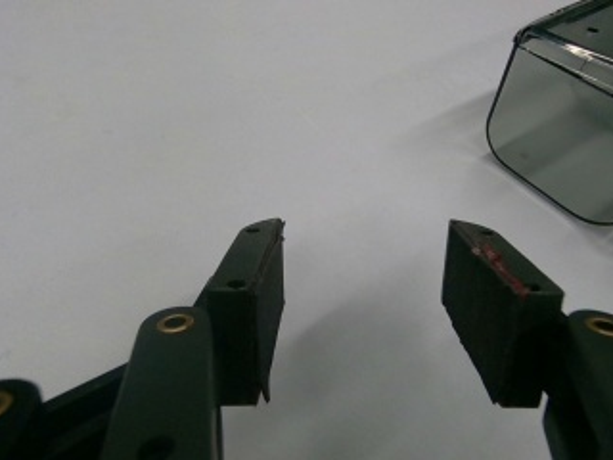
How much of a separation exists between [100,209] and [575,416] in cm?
14.7

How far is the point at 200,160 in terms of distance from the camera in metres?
0.164

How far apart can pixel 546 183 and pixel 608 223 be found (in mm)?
24

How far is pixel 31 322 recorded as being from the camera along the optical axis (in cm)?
12.2

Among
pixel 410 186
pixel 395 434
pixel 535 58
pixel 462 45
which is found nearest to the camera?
pixel 395 434

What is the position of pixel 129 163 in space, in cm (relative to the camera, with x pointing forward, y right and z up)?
(16.3, -6.8, 2.5)

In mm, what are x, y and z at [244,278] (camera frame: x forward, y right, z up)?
(74, -11, -9)

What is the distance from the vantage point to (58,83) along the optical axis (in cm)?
19.6

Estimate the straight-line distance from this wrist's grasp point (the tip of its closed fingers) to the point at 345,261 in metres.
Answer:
0.022

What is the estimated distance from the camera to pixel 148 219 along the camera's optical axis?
0.146m

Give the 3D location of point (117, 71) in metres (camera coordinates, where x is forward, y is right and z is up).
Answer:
(0.202, -0.090, 0.076)

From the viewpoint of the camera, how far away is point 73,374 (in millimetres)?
113

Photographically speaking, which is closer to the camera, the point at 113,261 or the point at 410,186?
the point at 113,261

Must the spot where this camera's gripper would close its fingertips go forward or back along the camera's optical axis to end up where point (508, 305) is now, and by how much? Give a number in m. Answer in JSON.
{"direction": "back", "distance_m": 0.043}

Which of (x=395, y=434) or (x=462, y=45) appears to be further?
(x=462, y=45)

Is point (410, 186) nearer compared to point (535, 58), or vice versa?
point (535, 58)

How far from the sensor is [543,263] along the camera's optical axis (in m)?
0.135

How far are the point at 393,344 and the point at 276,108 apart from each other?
0.116 meters

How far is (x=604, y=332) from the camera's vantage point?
6.2 cm

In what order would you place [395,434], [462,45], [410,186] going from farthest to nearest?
1. [462,45]
2. [410,186]
3. [395,434]

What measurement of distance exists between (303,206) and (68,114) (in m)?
0.114

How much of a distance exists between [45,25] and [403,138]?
20.2 cm

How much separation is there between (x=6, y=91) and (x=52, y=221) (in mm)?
89

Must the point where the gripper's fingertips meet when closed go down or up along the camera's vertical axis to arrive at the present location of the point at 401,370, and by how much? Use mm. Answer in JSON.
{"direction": "down", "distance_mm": 31}

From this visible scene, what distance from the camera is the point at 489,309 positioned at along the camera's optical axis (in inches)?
3.00

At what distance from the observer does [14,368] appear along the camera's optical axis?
11.4cm

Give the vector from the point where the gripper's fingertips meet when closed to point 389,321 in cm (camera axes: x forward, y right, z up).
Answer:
(0.9, 1.0, -1.9)
